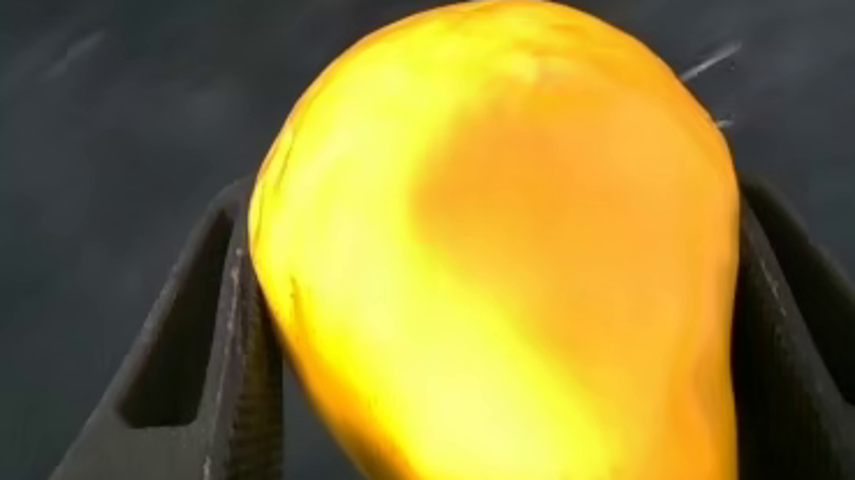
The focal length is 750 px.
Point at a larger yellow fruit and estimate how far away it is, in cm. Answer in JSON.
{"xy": [492, 228], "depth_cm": 8.1}
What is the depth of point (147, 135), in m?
0.184
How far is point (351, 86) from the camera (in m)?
0.094
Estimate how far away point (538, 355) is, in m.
0.076
